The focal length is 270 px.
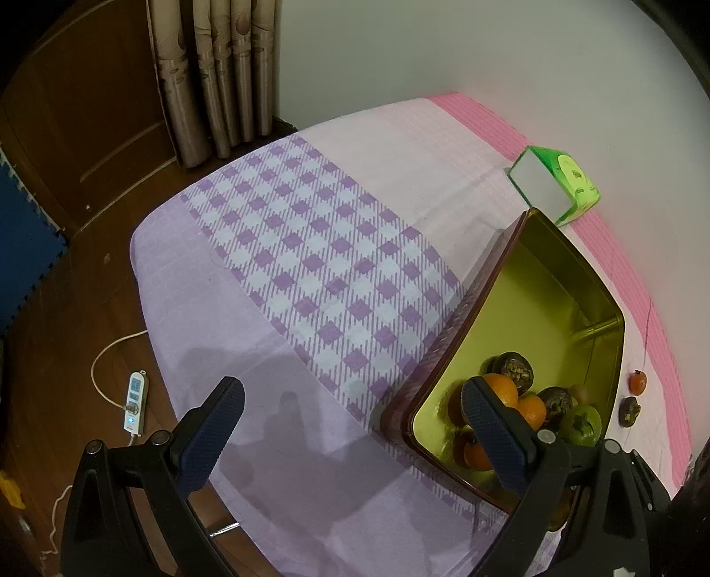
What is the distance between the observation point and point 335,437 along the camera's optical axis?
0.159 metres

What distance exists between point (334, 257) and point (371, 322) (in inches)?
2.24

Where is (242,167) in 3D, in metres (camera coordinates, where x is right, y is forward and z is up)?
(-0.107, 0.226, 0.129)

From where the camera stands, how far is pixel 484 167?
11.53 inches

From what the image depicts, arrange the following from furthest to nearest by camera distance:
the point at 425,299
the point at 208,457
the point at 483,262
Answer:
the point at 483,262 > the point at 425,299 > the point at 208,457

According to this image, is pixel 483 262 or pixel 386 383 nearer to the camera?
pixel 386 383

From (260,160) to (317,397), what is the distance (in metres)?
0.220

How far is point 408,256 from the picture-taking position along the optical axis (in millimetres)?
215

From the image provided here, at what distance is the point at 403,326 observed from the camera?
0.634 ft

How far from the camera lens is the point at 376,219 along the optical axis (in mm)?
225

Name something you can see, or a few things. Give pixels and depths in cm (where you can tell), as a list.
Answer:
- power strip (135,401): 53.4 cm
- tin (554,302): 23.1 cm
- green tomato (579,423)

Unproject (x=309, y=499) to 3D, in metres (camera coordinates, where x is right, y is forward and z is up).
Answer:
(-0.028, 0.140, -0.127)

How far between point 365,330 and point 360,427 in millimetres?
66

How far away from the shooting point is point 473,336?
200 mm

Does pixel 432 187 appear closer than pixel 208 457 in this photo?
No

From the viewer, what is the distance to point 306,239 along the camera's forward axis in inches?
8.21

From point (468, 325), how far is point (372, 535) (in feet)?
0.512

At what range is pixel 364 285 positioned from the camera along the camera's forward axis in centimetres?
20.0
